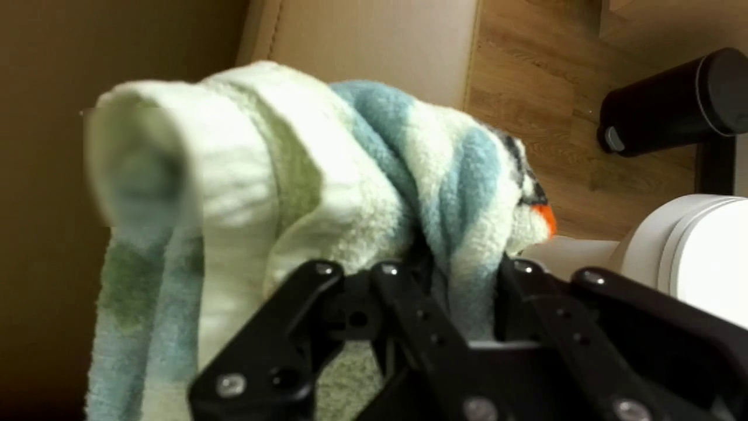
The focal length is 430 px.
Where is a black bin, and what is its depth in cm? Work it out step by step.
Location: (672, 102)
Opposite edges: (667, 70), (681, 145)
Apparent size = √((681 - 667)² + (145 - 70)²) = 76 px
True size ≈ 19.4 cm
Distance = focal length × true size / apparent size = 430 × 19.4 / 76 = 109.8 cm
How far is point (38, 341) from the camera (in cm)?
32.6
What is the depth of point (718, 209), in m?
0.680
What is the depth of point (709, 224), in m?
0.662
